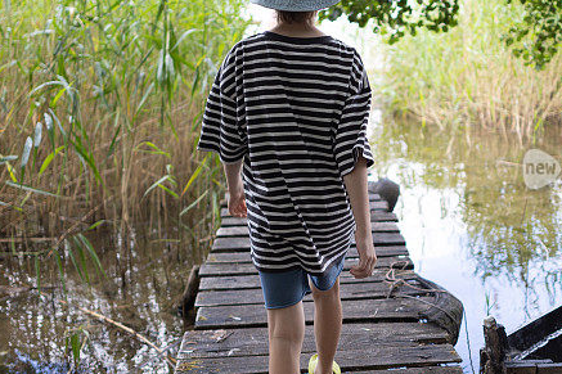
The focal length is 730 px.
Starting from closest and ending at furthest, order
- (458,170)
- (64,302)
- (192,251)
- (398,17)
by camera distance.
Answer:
(398,17) → (64,302) → (192,251) → (458,170)

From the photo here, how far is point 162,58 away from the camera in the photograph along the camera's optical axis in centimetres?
393

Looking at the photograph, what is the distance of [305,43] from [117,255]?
11.3ft

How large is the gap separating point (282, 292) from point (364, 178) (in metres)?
0.35

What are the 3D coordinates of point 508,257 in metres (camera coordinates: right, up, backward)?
(1.61, -0.50, -5.11)

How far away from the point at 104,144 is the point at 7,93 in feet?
2.34

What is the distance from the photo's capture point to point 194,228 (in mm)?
5341

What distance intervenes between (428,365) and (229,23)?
340cm

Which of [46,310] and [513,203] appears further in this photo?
[513,203]

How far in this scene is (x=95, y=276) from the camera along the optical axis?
4.62 meters

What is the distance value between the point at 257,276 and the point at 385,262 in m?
0.67

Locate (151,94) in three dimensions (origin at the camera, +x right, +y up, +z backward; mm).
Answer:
(-849, 606, -4747)

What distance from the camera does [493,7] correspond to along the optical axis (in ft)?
29.5

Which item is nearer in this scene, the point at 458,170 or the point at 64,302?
the point at 64,302

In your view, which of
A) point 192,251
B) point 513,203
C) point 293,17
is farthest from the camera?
point 513,203

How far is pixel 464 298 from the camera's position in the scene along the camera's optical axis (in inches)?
177

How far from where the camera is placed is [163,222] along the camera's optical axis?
540 cm

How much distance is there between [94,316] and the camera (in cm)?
407

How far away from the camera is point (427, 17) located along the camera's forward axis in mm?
3678

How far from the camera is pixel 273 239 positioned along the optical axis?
178 cm

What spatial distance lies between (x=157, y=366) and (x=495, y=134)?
6868 millimetres

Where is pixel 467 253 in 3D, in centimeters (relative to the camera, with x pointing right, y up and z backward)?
(135, -48, -526)

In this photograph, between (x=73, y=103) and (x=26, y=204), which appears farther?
(x=26, y=204)
